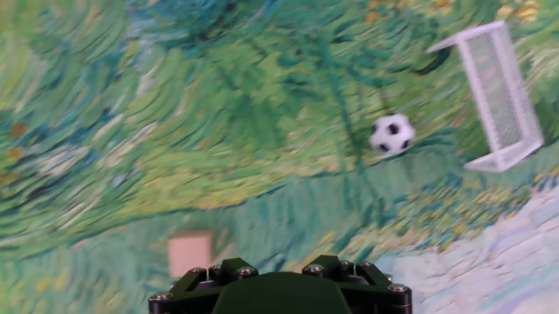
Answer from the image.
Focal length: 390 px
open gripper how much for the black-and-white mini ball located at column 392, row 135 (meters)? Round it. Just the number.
0.04
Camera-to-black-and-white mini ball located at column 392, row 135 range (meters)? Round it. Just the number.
0.33
